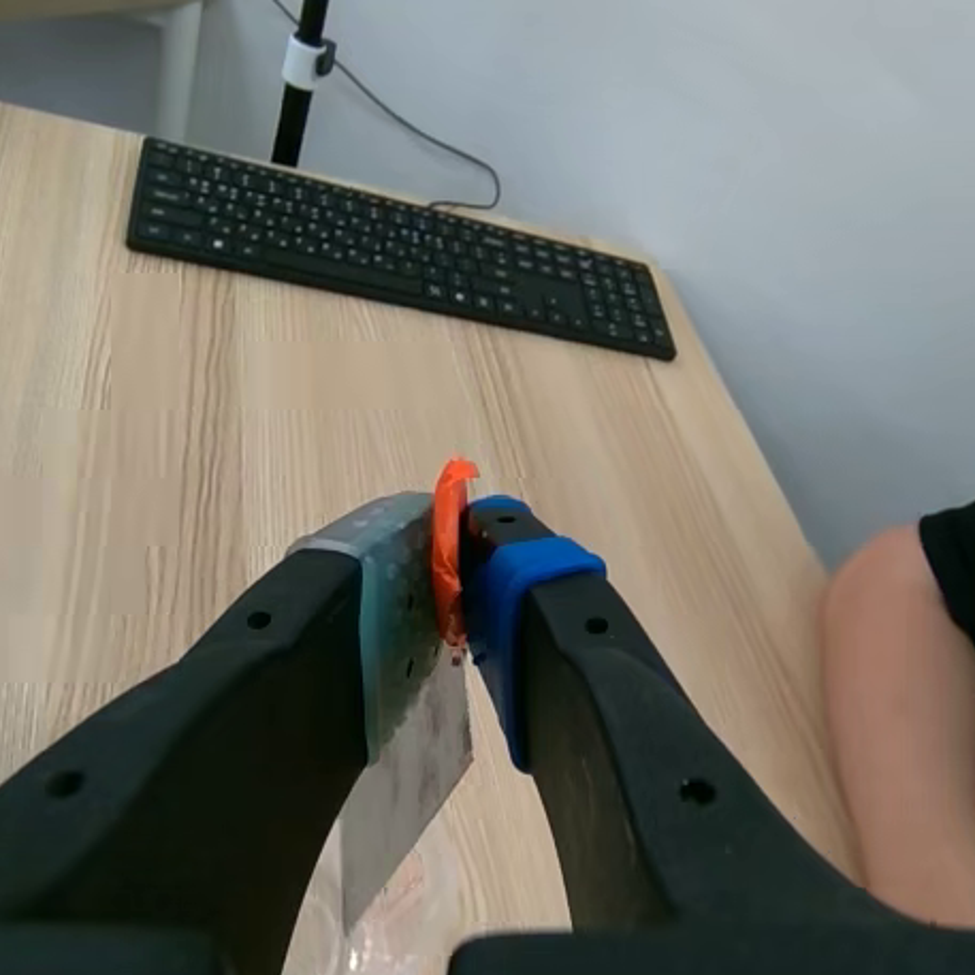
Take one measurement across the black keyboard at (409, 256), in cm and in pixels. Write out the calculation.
Actual size ≈ 40.9 cm
Opposite edges: (134, 192), (664, 317)
Size in the image = √((664 − 134)² + (317 − 192)²) = 545 px
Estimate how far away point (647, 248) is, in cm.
79.1
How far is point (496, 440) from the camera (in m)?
0.549
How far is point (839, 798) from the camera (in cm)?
46.6
